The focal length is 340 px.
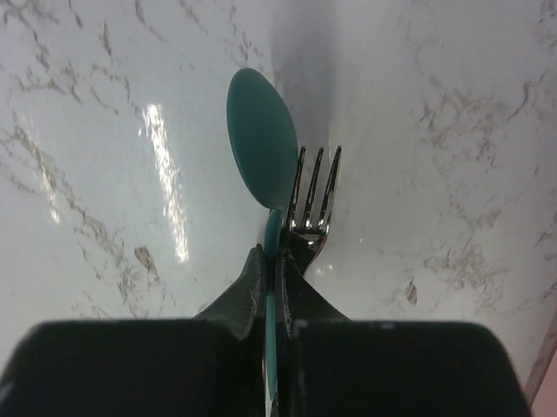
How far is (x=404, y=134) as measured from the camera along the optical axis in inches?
5.22

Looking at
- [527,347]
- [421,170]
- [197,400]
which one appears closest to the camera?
[197,400]

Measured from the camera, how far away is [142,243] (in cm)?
15.5

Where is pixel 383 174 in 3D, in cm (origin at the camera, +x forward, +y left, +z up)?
(14.0, -4.4, 1.4)

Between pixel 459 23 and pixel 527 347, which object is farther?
pixel 527 347

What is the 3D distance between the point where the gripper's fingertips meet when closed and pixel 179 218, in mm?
44

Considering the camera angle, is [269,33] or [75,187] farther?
[75,187]

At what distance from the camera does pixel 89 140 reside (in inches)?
5.30

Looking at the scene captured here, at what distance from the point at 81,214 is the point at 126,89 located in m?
0.060

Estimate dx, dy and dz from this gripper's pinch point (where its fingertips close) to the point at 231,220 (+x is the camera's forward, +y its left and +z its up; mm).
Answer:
(0, 18, 16)

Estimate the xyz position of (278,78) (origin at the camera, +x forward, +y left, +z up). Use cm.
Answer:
(12.4, -0.1, 4.8)

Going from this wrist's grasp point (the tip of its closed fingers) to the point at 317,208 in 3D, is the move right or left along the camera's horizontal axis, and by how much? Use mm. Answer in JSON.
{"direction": "right", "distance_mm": 19}

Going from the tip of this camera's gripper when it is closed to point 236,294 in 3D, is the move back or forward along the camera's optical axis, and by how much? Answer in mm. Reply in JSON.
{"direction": "back", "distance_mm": 54}

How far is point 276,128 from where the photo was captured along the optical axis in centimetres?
11.8

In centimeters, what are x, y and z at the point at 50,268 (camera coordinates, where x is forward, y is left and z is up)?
(16.1, 10.9, -2.9)

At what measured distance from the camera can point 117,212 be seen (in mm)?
148

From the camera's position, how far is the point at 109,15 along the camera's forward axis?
11.6cm

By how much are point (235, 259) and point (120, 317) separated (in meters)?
0.076

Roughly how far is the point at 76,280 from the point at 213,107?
0.360ft

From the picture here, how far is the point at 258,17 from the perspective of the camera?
0.116 m

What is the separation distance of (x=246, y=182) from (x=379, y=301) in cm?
9.9

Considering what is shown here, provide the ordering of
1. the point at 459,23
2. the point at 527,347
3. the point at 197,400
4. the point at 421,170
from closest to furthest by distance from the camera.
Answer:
the point at 197,400 < the point at 459,23 < the point at 421,170 < the point at 527,347

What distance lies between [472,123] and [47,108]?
0.537 feet

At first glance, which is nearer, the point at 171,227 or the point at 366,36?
the point at 366,36

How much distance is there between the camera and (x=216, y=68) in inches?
4.83

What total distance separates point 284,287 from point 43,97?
11.5cm

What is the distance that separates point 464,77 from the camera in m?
0.123
